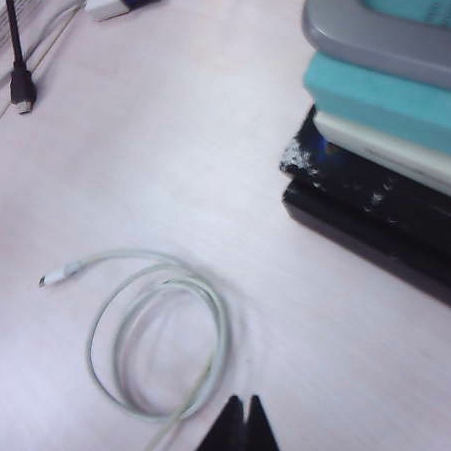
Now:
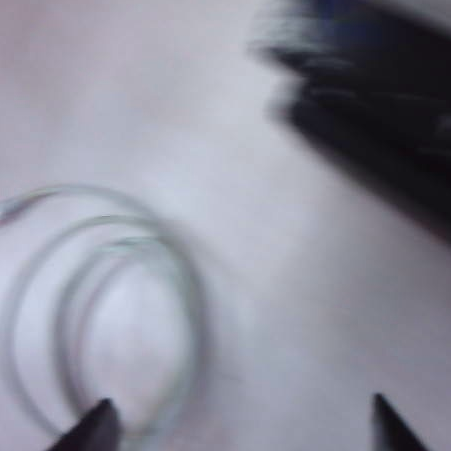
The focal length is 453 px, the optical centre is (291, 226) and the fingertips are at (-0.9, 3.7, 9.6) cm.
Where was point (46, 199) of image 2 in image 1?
[101, 262]
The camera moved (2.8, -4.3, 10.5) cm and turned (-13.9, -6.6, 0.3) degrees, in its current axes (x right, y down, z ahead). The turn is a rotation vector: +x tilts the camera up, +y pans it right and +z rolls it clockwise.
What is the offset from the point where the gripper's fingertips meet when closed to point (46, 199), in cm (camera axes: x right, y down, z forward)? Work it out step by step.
Match in image 1: (101, 262)
Lens distortion: small
Without the rotation = (101, 262) rotated by (13.9, 6.6, -0.3) degrees = (158, 153)
Disparity in x = 158 - 46 = 112 px
Pixels from centre = 158 - 291 = -133 px
Depth = (focal length * move right - pixels from centre * move ahead) / disparity = (453 * 2.8 - (-133) * 10.5) / 112 = (1268.4 - (-1396.5)) / 112 = 2664.9 / 112 = 23.8 cm
Right of the camera = (x - centre x) * depth / focal length = (46 - 291) * 23.8 / 453 = -12.9 cm
Down from the camera = (y - centre y) * depth / focal length = (199 - 226) * 23.8 / 453 = -1.4 cm
From the fingertips = (right, down, depth) - fingertips = (-12.9, -1.4, 23.8) - (-0.9, 3.7, 9.6) = (-12.0, -5.1, 14.2) cm
Between the fingers? no
